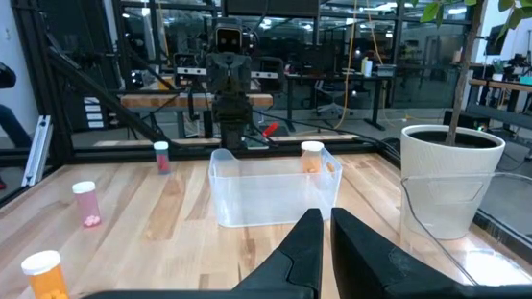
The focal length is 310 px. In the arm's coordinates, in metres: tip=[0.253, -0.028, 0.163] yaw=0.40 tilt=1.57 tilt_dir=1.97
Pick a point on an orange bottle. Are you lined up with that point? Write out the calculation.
Orange bottle: at (41, 268)
Where the gripper would land if lowered straight down: below the picture
Error right in the picture ≈ -0.231 m
Error up in the picture ≈ 0.127 m
Picture right, in the arm's axes = (cos(yaw), sin(yaw)) = (cos(0.40), sin(0.40)) = (0.921, 0.389)
Picture up, in the arm's axes = (-sin(yaw), cos(yaw)) = (-0.389, 0.921)
Move = error right * picture right + error up * picture up = -0.231 * (0.921, 0.389) + 0.127 * (-0.389, 0.921) = (-0.262, 0.027) m
Target = tip + move = (0.253, -0.028) + (-0.262, 0.027) = (-0.009, -0.001) m
Length of the move = sqrt((-0.262)^2 + 0.027^2) = 0.263 m
Lined up (within 0.02 m)? 0.263 >= 0.02, so no
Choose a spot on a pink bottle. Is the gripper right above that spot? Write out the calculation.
Pink bottle: at (84, 188)
Where the gripper would land if lowered straight down: below the picture
Error right in the picture ≈ -0.304 m
Error up in the picture ≈ 0.295 m
Picture right, in the arm's axes = (cos(yaw), sin(yaw)) = (cos(0.40), sin(0.40)) = (0.921, 0.389)
Picture up, in the arm's axes = (-sin(yaw), cos(yaw)) = (-0.389, 0.921)
Move = error right * picture right + error up * picture up = -0.304 * (0.921, 0.389) + 0.295 * (-0.389, 0.921) = (-0.395, 0.153) m
Target = tip + move = (0.253, -0.028) + (-0.395, 0.153) = (-0.142, 0.125) m
Length of the move = sqrt((-0.395)^2 + 0.153^2) = 0.424 m
Lined up (within 0.02 m)? 0.424 >= 0.02, so no
